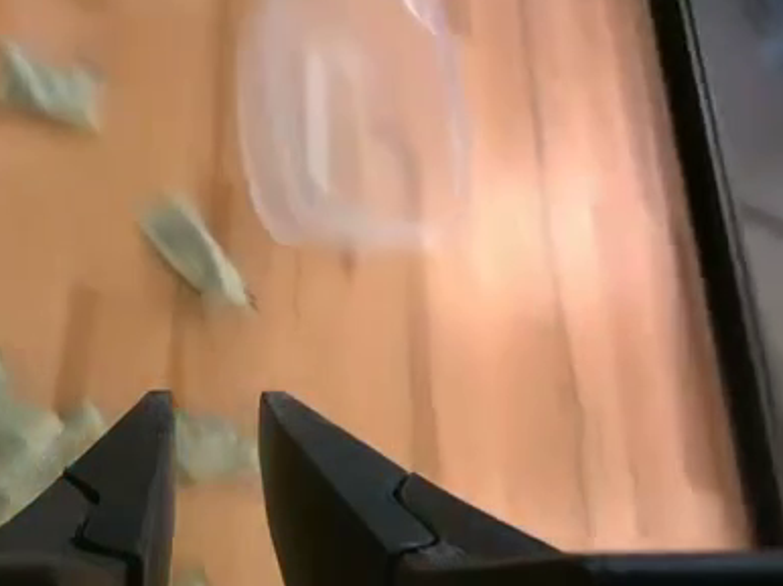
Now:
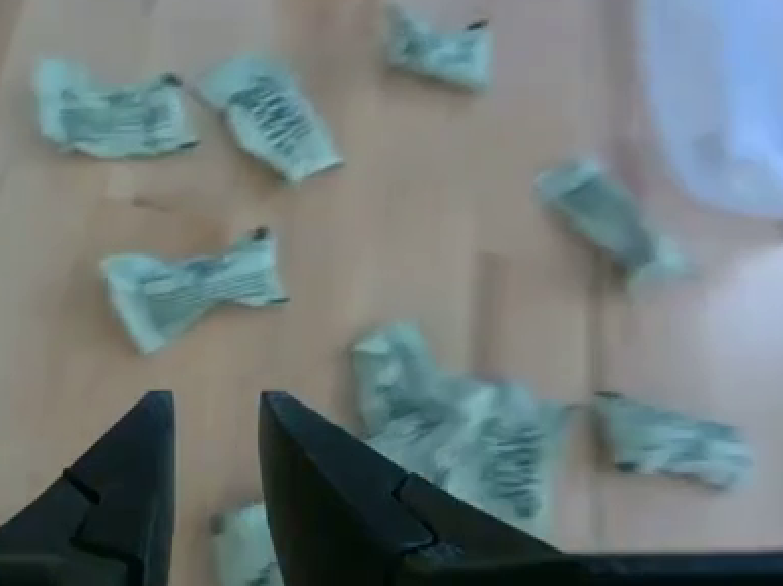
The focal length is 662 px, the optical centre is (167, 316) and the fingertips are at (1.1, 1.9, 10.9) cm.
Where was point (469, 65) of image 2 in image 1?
[76, 106]
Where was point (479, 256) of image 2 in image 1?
[75, 290]
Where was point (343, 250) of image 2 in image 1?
out of view
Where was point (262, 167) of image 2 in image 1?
out of view
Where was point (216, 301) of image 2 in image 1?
out of view
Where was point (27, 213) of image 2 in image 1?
out of view
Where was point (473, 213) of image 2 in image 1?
[72, 248]
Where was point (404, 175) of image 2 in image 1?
[5, 210]
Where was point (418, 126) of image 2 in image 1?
[24, 162]
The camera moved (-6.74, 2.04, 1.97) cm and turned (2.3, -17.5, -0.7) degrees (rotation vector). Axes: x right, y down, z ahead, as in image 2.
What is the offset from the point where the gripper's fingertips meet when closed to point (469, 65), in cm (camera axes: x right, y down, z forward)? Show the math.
In image 1: (76, 106)
Lens distortion: small
Corrected for the turn = (76, 106) rotated by (-2.3, 17.5, 0.7) degrees = (282, 134)
Disparity in x = 282 - 469 = -187 px
Pixels from centre = 282 - 167 = 115 px
Depth = (focal length · move right - pixels from centre · move ahead) / disparity = (662 · (-6.74) - 115 · 1.97) / (-187) = (-4461.88 - 226.55) / (-187) = -4688.43 / (-187) = 25.1 cm
Right of the camera ≈ 11.6 cm
Down from the camera ≈ -9.6 cm
From the fingertips = (right, down, depth) - fingertips = (11.6, -9.6, 25.1) - (1.1, 1.9, 10.9) = (10.5, -11.5, 14.2) cm
Would closing now pinch that exact spot? no
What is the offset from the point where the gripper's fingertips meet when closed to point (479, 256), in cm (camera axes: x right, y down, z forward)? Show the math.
In image 1: (75, 290)
Lens distortion: small
Corrected for the turn = (75, 290) rotated by (-2.3, 17.5, 0.7) degrees = (279, 317)
Disparity in x = 279 - 479 = -200 px
Pixels from centre = 279 - 167 = 112 px
Depth = (focal length · move right - pixels from centre · move ahead) / disparity = (662 · (-6.74) - 112 · 1.97) / (-200) = (-4461.88 - 220.64) / (-200) = -4682.52 / (-200) = 23.4 cm
Right of the camera = (x - centre x) · depth / focal length = (479 - 167) · 23.4 / 662 = 11.0 cm
Down from the camera = (y - centre y) · depth / focal length = (256 - 316) · 23.4 / 662 = -2.1 cm
From the fingertips = (right, down, depth) - fingertips = (11.0, -2.1, 23.4) - (1.1, 1.9, 10.9) = (9.9, -4.0, 12.5) cm
Would closing now pinch that exact spot? no
